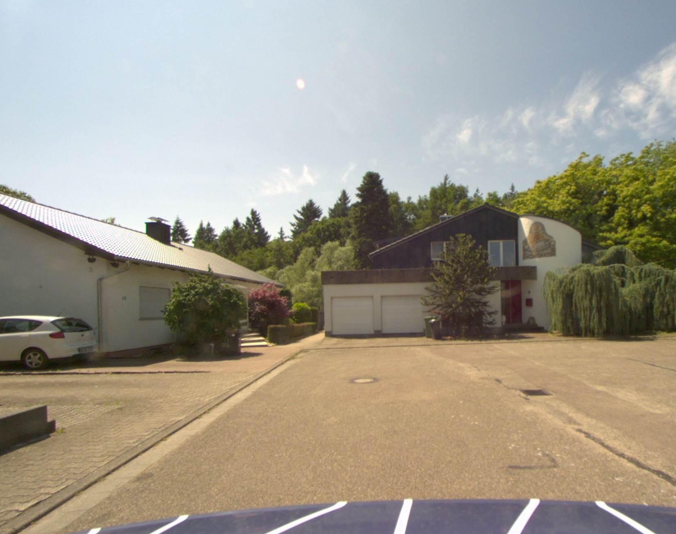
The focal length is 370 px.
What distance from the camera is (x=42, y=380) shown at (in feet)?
37.4

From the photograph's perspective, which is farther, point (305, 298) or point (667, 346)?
point (305, 298)

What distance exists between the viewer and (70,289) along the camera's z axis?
49.6 ft

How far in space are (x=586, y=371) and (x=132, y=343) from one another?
51.7ft

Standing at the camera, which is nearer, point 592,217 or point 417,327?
point 417,327

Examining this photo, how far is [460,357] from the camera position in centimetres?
1173

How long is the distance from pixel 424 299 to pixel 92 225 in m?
15.9

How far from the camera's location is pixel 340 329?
2062 cm

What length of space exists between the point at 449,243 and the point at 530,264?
476cm

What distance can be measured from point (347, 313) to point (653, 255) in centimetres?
3329

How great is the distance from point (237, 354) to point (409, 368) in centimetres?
682

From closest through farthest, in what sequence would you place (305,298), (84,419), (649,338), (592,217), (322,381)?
(84,419)
(322,381)
(649,338)
(592,217)
(305,298)

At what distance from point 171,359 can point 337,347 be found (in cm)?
637

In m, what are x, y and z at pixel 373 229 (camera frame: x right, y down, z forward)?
(4.64, -4.41, 45.44)

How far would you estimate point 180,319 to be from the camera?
1404 centimetres

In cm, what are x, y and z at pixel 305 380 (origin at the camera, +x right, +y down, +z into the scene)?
(-73, 284, 941)

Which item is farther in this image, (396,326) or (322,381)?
(396,326)

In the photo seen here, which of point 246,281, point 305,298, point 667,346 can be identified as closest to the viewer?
point 667,346

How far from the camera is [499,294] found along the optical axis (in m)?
18.9

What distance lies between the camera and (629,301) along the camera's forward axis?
14.6m

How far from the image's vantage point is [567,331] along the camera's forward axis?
15.1 meters

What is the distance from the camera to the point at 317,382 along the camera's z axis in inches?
359

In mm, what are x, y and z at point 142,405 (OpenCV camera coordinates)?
(-3603, 2679, 7708)
